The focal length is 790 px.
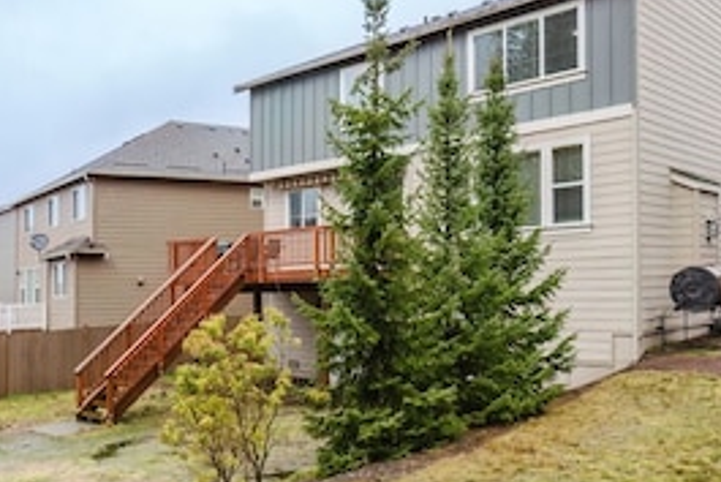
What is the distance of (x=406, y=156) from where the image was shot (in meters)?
9.66

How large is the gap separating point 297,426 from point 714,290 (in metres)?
6.93

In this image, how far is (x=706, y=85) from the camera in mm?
15803

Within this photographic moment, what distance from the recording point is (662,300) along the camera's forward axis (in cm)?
1382

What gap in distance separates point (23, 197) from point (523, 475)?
26.1m

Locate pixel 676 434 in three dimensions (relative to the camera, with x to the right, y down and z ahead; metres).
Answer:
(3.24, 2.06, 8.62)

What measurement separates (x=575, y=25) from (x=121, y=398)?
10.1 meters

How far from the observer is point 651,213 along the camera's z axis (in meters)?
13.6

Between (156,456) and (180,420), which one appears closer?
(180,420)

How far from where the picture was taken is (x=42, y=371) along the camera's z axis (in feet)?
61.3

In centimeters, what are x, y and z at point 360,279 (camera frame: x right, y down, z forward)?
(-4, 45, 893)

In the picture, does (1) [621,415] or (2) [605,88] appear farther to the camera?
(2) [605,88]

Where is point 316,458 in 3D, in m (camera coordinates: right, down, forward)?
(-0.55, 2.67, 9.47)

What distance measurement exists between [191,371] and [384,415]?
261 centimetres

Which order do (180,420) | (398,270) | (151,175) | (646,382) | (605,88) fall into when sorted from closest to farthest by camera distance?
(180,420) → (398,270) → (646,382) → (605,88) → (151,175)

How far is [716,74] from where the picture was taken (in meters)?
16.3

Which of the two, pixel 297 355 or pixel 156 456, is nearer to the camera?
pixel 156 456

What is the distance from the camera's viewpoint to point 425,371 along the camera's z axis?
366 inches

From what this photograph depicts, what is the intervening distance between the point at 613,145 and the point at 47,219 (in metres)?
20.7

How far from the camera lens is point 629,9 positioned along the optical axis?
13606 millimetres

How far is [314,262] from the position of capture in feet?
50.6

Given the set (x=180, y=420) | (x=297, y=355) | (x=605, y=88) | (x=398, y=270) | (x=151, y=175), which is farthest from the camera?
(x=151, y=175)

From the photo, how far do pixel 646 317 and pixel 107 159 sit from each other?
58.0 ft
